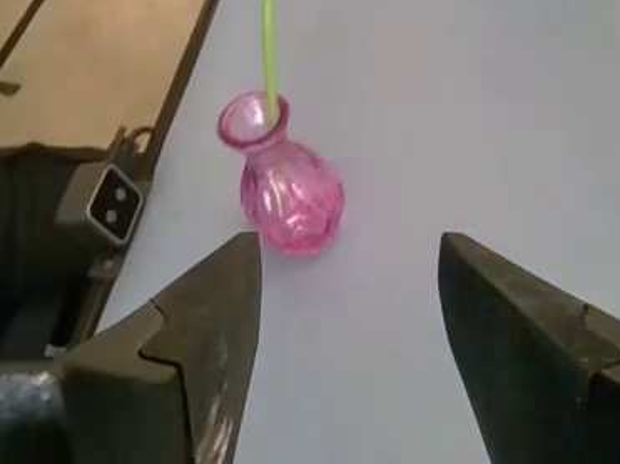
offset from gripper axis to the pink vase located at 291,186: Left: 2cm / down: 6cm.
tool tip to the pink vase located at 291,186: 19cm.
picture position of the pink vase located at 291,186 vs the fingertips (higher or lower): Higher.
